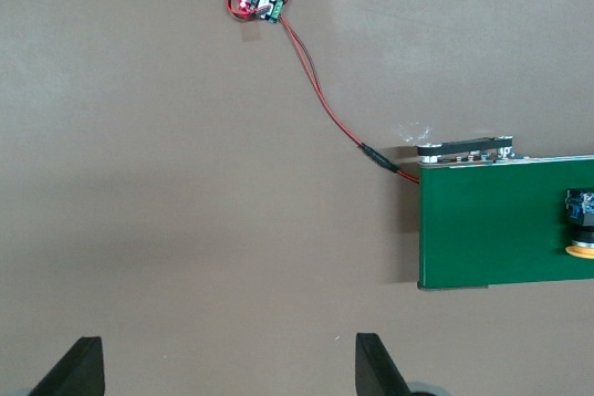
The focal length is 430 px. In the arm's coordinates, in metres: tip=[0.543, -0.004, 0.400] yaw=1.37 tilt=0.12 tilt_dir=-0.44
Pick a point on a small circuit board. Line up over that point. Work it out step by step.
Small circuit board: at (259, 0)
Going straight down, the gripper lands at: (260, 165)
Error right in the image ~ 0.004 m
Error up in the image ~ 0.204 m
Image right, in the arm's axes = (cos(yaw), sin(yaw)) = (cos(1.37), sin(1.37)) = (0.199, 0.980)
Image up, in the arm's axes = (-sin(yaw), cos(yaw)) = (-0.980, 0.199)
Move = error right * image right + error up * image up = 0.004 * (0.199, 0.980) + 0.204 * (-0.980, 0.199) = (-0.199, 0.045) m
Goal = tip + move = (0.543, -0.004) + (-0.199, 0.045) = (0.344, 0.041) m
Distance to move = sqrt((-0.199)**2 + 0.045**2) = 0.204 m
Lined up already (within 0.02 m)? 0.204 >= 0.02, so no
